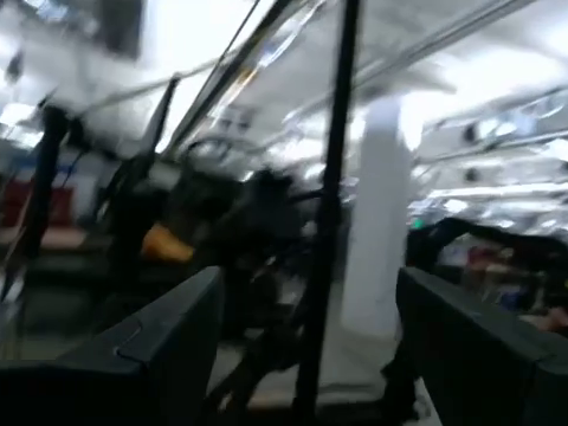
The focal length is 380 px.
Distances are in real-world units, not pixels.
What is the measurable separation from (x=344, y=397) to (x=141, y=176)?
1.979 ft

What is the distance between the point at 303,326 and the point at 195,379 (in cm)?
68.3

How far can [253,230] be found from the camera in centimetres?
35.2

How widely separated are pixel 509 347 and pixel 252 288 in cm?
30.7

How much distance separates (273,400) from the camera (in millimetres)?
740

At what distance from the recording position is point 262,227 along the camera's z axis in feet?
1.15

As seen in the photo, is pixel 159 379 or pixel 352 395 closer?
pixel 159 379

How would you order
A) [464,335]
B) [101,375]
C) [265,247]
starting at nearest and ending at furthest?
[101,375] → [464,335] → [265,247]

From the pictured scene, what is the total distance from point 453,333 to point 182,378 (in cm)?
5.5

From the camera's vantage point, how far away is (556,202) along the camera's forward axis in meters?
3.83

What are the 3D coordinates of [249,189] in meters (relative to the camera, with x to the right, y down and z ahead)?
(-0.033, -0.022, 0.364)

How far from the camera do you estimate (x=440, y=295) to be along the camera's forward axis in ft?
0.28

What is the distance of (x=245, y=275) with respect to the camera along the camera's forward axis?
1.170 feet

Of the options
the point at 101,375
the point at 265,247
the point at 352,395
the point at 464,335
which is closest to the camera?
the point at 101,375

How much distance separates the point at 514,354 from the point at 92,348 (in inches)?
2.69

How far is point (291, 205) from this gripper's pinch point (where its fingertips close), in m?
0.26

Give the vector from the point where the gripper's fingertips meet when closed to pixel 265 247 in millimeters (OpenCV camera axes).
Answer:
(-26, 13, 252)

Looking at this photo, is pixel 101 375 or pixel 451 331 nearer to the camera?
pixel 101 375

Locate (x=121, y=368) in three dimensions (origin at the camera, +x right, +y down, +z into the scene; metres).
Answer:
(-0.024, 0.023, 0.055)

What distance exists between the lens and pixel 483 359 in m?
0.07

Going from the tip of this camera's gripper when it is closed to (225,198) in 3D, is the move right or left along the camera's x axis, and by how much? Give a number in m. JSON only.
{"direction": "left", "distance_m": 0.069}

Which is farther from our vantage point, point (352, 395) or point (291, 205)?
point (352, 395)

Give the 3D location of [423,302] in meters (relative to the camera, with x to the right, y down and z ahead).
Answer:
(0.033, 0.021, 0.091)

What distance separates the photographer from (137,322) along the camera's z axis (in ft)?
0.23

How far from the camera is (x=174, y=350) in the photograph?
2.71 inches

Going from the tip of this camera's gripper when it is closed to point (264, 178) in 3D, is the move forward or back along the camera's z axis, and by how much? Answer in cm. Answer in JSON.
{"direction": "forward", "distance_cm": 25.4}
